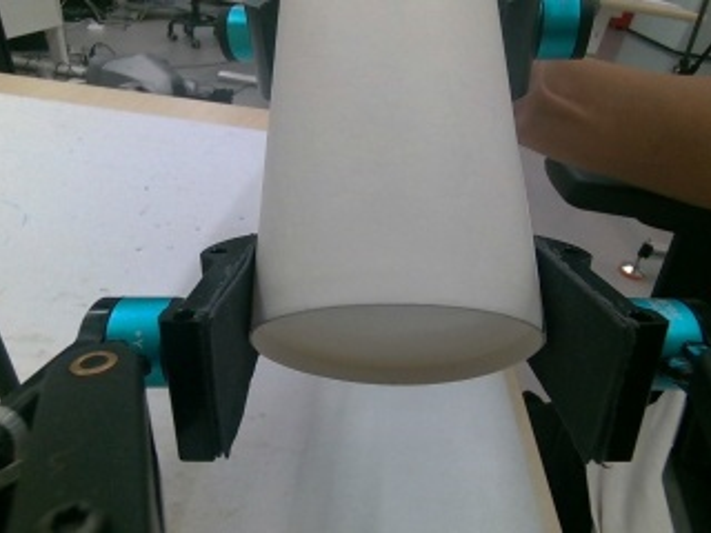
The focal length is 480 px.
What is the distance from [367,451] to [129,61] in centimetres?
203.0

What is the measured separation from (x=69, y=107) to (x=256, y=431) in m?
0.424

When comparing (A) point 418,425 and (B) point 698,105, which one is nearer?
(A) point 418,425

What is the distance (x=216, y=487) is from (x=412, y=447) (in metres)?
0.085

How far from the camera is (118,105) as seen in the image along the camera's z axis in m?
0.501

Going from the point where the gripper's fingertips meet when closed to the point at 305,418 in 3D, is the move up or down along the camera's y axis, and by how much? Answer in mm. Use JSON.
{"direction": "down", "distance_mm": 63}

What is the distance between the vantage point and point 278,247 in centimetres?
8.6

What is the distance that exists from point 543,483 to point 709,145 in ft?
0.771

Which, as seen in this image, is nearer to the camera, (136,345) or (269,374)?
(136,345)

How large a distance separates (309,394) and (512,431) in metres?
0.099

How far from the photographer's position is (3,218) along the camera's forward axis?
1.021 ft

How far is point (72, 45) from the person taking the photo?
258.8 cm

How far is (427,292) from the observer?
7.6 centimetres

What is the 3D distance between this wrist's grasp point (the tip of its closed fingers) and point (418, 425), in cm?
13.4

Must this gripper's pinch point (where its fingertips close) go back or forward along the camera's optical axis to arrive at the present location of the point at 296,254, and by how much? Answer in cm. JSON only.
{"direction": "back", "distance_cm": 3.1}

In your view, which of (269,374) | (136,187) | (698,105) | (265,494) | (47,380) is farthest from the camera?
(136,187)

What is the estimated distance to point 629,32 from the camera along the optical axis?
4.264 metres

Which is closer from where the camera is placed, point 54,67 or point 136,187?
point 136,187

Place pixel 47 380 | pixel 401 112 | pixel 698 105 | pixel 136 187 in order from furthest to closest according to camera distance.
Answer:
pixel 136 187, pixel 698 105, pixel 401 112, pixel 47 380

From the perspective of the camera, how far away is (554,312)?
0.091 meters

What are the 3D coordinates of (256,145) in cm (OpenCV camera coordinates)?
(-9.4, -11.5, 45.7)

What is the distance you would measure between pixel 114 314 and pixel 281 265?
3.0 centimetres

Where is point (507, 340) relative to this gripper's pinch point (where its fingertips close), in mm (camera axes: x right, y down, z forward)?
(21, 6, -24)

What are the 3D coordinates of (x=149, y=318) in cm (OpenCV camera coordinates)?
(-3.5, 0.9, 8.1)

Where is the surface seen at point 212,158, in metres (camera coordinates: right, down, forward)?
(-0.126, -0.095, 0.421)

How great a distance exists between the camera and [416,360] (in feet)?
0.308

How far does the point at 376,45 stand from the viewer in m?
0.088
